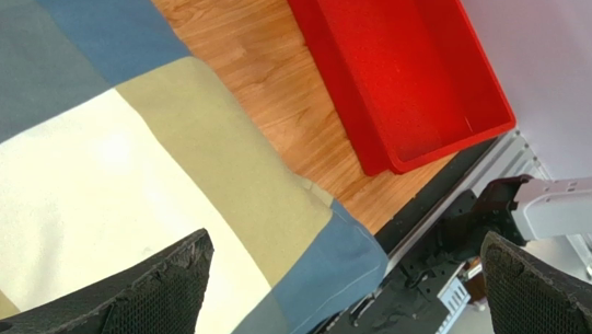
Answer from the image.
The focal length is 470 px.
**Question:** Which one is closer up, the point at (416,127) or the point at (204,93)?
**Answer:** The point at (204,93).

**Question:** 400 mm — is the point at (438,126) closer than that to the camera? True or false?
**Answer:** False.

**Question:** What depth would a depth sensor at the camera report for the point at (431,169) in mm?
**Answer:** Roughly 715 mm.

